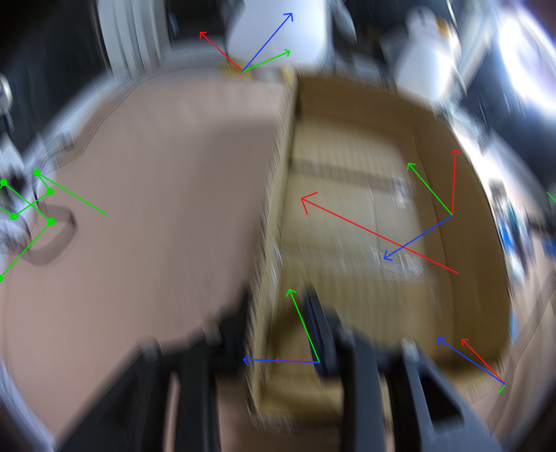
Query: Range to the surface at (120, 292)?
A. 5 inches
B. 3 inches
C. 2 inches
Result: A. 5 inches
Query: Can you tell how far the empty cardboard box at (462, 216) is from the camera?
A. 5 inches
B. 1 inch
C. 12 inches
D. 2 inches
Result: A. 5 inches
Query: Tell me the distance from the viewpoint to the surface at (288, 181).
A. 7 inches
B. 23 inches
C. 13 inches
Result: A. 7 inches
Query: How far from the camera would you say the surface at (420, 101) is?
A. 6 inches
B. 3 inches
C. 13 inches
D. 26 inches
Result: A. 6 inches
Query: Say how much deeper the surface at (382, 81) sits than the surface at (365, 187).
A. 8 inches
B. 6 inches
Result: B. 6 inches
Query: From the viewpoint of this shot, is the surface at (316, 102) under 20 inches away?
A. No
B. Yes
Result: B. Yes
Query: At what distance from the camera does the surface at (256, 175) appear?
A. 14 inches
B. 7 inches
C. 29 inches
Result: B. 7 inches
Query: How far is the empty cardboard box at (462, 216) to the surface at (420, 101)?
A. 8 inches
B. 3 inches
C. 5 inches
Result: C. 5 inches
